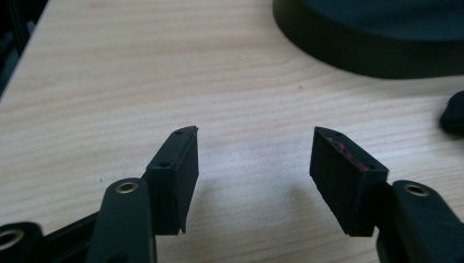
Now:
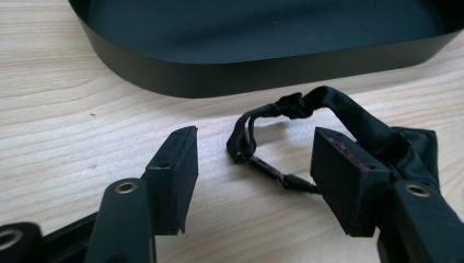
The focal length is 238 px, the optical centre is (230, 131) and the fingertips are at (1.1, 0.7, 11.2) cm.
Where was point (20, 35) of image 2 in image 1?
[224, 26]
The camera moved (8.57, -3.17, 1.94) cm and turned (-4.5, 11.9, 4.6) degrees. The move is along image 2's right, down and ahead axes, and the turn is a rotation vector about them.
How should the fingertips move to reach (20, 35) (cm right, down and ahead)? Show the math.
Same point in image 1: (224, 26)
Lens distortion: small
Corrected for the turn = (224, 26) rotated by (4.5, -11.9, -4.6) degrees = (162, 2)
Disparity in x = 162 - 20 = 142 px
Pixels from centre = 162 - 230 = -68 px
Depth = (focal length * move right - pixels from centre * move ahead) / disparity = (238 * 8.57 - (-68) * 1.94) / 142 = (2039.66 - (-131.92)) / 142 = 2171.58 / 142 = 15.3 cm
Right of the camera: about -13.7 cm
Down from the camera: about -6.2 cm
From the fingertips = (right, down, depth) - fingertips = (-13.7, -6.2, 15.3) - (1.1, 0.7, 11.2) = (-14.8, -6.9, 4.1) cm
Between the fingers? no
